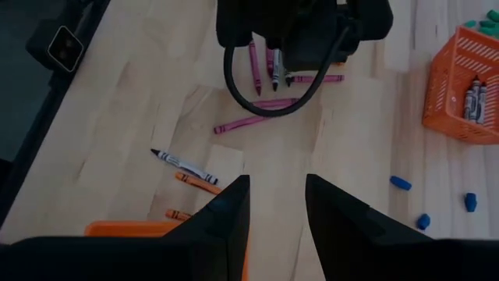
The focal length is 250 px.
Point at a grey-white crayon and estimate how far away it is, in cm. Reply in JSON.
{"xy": [167, 157], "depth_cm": 31.3}
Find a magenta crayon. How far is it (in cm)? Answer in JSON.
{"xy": [257, 81], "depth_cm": 35.7}
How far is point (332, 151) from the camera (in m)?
0.345
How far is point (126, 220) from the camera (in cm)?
29.2
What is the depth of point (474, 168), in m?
0.362
